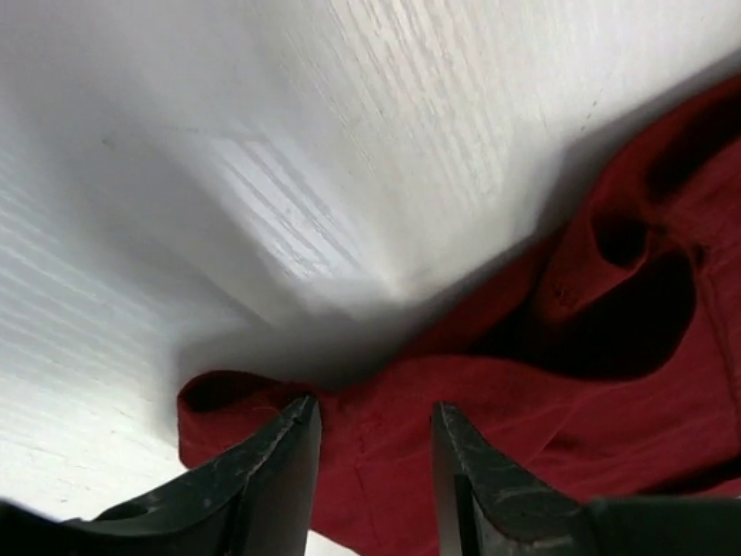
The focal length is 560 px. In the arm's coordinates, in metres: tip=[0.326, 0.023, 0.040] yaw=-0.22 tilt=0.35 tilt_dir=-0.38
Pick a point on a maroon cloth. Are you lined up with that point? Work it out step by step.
Maroon cloth: pixel (687, 386)
Spot straight below the gripper: (346, 339)
Error right in the image ≈ 0.154 m
Error up in the image ≈ -0.089 m
Image right, in the arm's axes = (cos(yaw), sin(yaw)) = (cos(-0.22), sin(-0.22)) = (0.976, -0.218)
Image up, in the arm's axes = (-sin(yaw), cos(yaw)) = (0.218, 0.976)
Move = error right × image right + error up × image up = 0.154 × (0.976, -0.218) + (-0.089) × (0.218, 0.976) = (0.131, -0.120) m
New position = tip + move = (0.326, 0.023) + (0.131, -0.120) = (0.457, -0.097) m
Length of the move = √(0.131² + (-0.120)²) = 0.178 m
Lined up (within 0.02 m)? 0.178 ≥ 0.02, so no
